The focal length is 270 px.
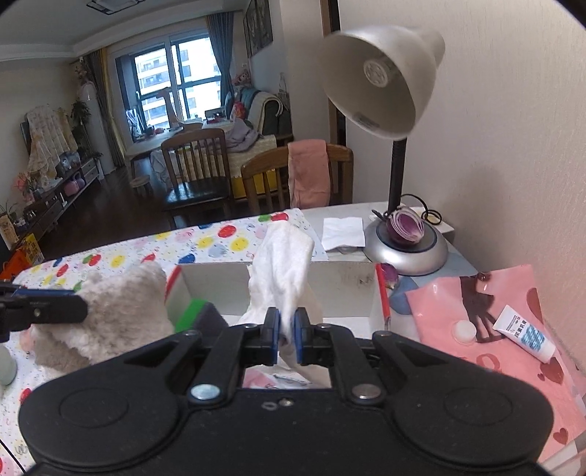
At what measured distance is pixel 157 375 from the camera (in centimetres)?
5.8

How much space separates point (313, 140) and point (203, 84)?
4.092 meters

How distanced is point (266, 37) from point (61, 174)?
10.371 feet

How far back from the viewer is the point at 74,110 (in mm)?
2868

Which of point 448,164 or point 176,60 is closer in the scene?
point 448,164

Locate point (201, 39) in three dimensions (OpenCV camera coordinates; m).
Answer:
(-1.481, -3.534, 3.396)

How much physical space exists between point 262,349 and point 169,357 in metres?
0.033

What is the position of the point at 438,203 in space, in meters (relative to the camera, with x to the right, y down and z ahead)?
(0.367, -0.116, 0.596)

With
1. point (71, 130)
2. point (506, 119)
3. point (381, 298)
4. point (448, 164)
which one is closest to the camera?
point (381, 298)

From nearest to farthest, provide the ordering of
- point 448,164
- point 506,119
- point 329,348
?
point 329,348
point 506,119
point 448,164

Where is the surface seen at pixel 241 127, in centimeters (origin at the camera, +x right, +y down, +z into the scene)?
(-35.8, -91.5, 187.7)

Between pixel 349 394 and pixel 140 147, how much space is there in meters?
3.823

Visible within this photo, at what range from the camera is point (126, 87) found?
3.522m

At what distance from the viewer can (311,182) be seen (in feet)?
3.477

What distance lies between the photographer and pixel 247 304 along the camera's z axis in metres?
0.397

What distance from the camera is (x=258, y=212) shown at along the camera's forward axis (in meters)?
1.088

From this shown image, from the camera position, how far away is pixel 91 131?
336.6cm

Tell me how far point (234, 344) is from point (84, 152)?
15.932 ft

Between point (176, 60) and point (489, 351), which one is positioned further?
point (176, 60)

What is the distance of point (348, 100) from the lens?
302 mm

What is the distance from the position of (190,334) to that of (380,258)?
43.6 centimetres

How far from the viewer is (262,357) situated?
9.2 centimetres

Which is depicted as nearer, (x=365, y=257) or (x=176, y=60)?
(x=365, y=257)
